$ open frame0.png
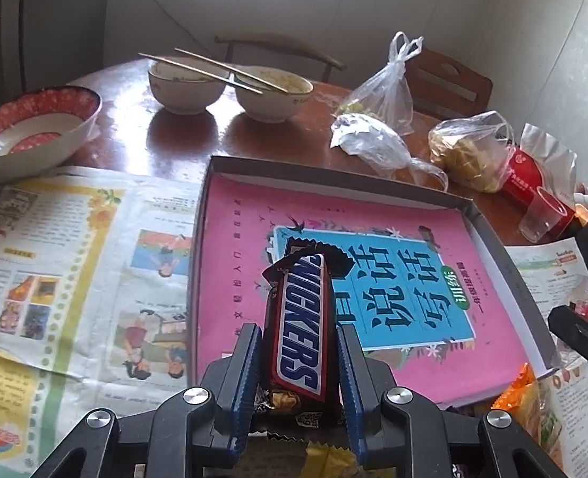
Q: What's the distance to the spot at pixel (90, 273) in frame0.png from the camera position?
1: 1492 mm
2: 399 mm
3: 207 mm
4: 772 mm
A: 3
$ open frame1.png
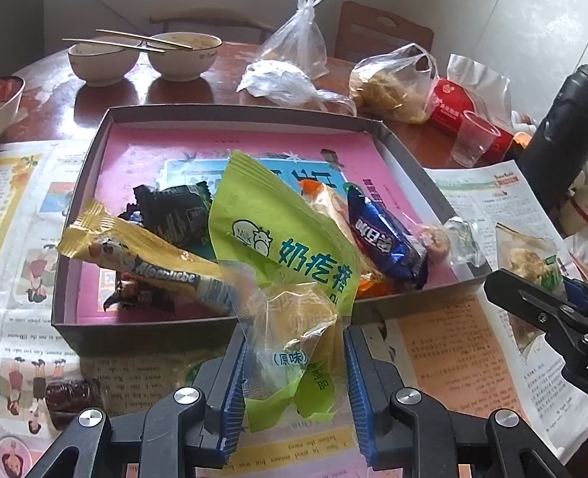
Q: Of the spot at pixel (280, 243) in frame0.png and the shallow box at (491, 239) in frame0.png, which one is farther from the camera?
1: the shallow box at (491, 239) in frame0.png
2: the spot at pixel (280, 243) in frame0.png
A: 1
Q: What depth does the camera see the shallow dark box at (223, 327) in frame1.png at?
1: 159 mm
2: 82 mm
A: 1
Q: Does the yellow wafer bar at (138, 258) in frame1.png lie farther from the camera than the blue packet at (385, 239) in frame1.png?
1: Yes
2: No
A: 2
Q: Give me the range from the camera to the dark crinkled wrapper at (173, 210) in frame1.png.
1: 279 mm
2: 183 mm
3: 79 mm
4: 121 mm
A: 2
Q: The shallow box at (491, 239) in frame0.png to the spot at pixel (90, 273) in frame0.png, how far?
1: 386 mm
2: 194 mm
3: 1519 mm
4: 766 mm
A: 1
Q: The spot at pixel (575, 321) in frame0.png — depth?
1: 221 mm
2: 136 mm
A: 2
